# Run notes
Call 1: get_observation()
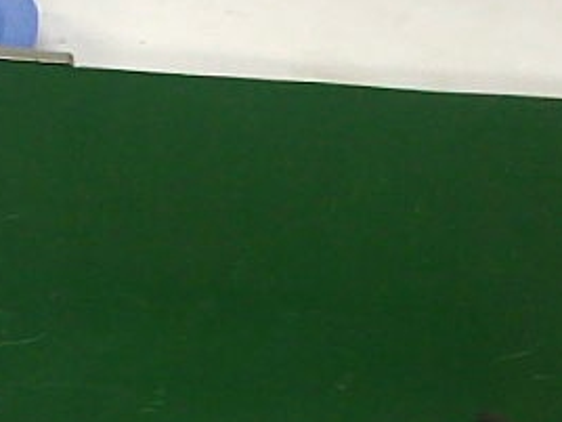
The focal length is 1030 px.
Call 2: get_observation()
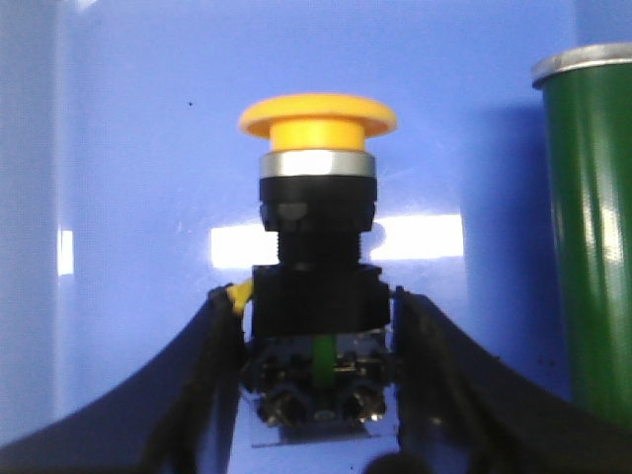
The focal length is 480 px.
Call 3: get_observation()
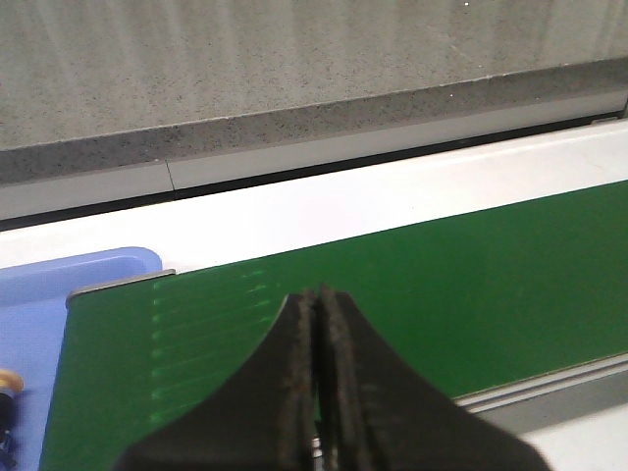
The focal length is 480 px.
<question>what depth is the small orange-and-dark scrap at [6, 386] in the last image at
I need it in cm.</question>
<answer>34.7</answer>
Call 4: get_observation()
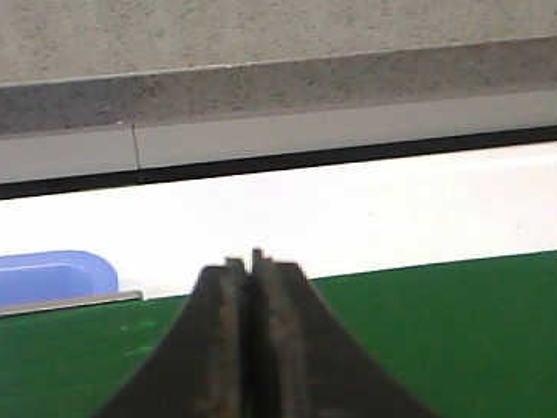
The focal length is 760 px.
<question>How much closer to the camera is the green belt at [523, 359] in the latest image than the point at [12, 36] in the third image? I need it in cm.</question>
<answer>39.1</answer>
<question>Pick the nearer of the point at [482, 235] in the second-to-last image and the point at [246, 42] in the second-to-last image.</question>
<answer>point at [482, 235] in the second-to-last image</answer>
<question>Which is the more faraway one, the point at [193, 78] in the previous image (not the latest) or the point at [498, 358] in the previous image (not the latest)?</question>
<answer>point at [193, 78] in the previous image (not the latest)</answer>
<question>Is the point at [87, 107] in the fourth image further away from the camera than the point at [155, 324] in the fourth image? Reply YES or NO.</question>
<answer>YES.</answer>
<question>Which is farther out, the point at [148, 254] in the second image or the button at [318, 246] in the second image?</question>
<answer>point at [148, 254] in the second image</answer>
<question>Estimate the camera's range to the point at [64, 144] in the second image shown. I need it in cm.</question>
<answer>20.9</answer>
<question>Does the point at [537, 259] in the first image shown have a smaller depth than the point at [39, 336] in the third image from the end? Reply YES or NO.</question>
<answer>NO.</answer>
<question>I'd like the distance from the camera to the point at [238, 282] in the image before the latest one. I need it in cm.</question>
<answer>35.4</answer>
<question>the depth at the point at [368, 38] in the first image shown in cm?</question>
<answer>49.4</answer>
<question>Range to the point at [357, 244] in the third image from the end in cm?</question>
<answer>11.8</answer>
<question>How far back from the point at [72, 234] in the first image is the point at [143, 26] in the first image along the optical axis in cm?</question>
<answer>15.1</answer>
